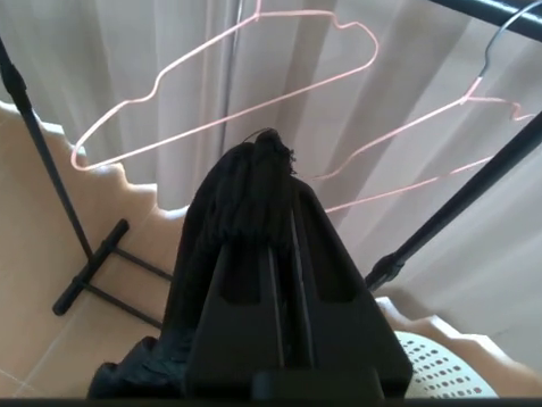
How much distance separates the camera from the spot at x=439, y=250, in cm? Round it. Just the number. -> 112
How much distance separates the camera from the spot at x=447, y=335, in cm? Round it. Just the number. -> 142
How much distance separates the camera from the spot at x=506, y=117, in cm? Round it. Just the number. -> 74
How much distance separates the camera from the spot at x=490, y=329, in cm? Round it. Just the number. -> 133
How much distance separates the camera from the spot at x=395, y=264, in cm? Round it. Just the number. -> 54
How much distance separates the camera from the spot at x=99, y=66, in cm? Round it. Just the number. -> 107
